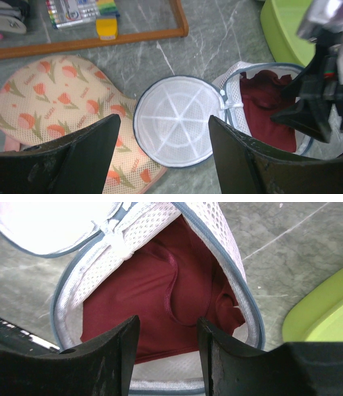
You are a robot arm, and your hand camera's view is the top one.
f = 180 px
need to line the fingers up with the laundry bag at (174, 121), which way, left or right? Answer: Easy: right.
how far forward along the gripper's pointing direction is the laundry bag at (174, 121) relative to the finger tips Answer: That'd be 67 mm.
